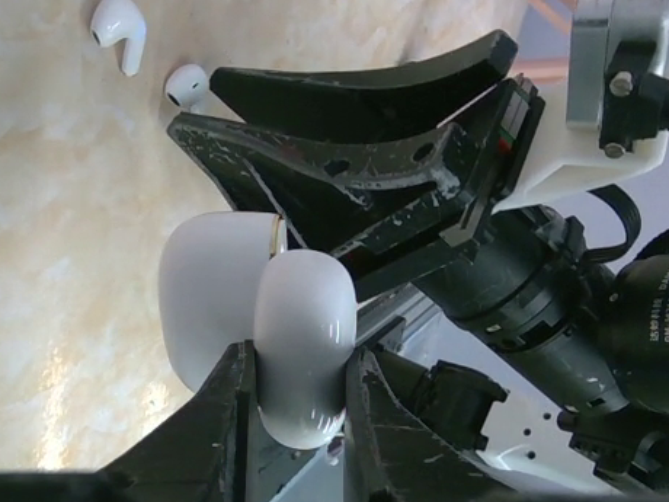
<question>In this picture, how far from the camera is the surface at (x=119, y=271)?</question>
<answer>27.0 cm</answer>
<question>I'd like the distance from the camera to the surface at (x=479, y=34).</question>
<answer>61.8 cm</answer>
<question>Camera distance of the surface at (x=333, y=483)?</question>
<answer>74.4 cm</answer>
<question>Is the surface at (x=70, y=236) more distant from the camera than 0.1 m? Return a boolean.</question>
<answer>true</answer>
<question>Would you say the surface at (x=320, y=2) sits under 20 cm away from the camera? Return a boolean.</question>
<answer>false</answer>
